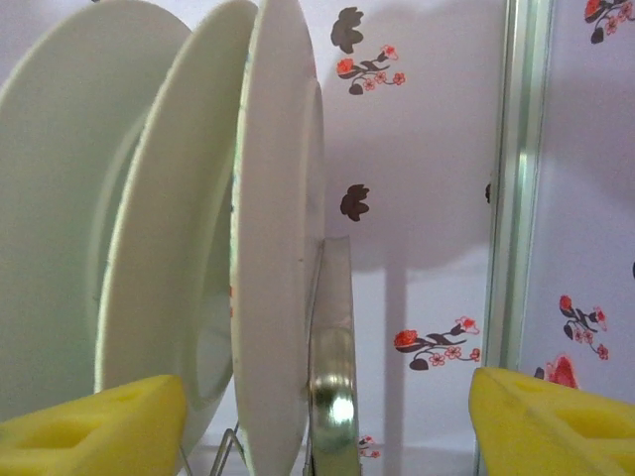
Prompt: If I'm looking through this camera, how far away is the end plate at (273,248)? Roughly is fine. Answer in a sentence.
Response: It's 12cm away.

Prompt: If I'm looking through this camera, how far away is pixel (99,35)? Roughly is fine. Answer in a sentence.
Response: It's 14cm away.

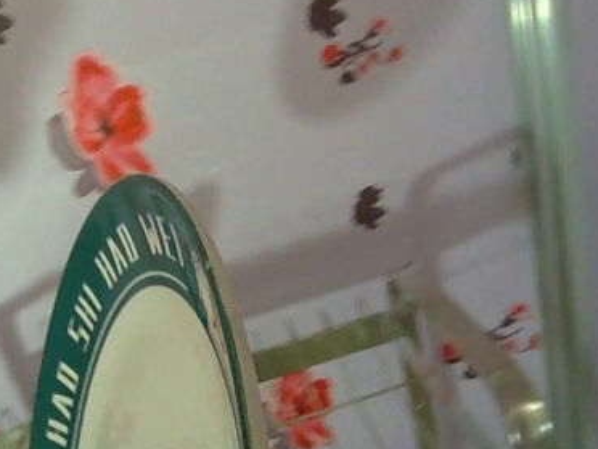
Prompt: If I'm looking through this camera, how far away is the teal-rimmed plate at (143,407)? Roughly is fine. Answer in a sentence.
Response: It's 17cm away.

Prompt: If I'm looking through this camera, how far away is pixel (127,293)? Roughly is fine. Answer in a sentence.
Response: It's 17cm away.

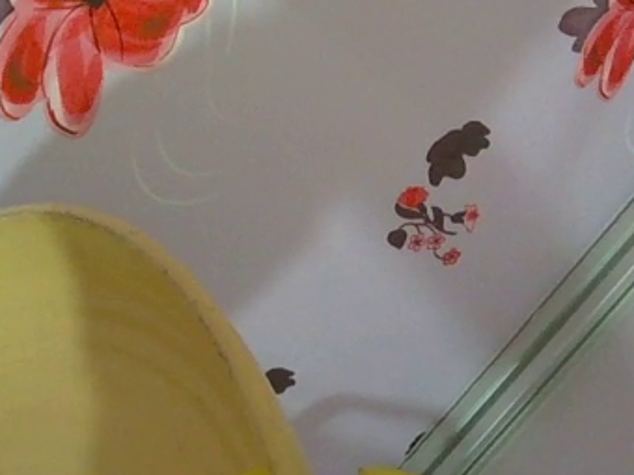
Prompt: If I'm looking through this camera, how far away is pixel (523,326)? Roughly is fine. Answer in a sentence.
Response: It's 50cm away.

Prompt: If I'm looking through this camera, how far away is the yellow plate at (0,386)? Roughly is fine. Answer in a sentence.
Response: It's 16cm away.

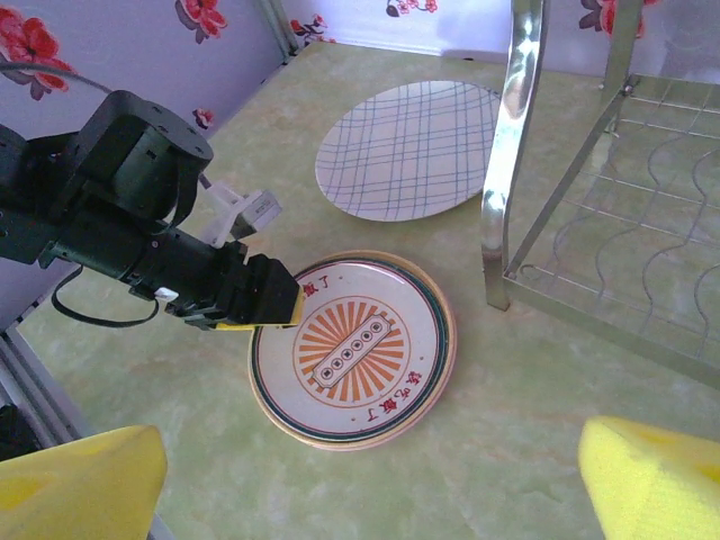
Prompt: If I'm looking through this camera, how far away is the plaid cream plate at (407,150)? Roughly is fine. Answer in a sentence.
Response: It's 57cm away.

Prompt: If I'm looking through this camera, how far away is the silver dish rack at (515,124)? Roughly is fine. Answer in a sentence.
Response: It's 28cm away.

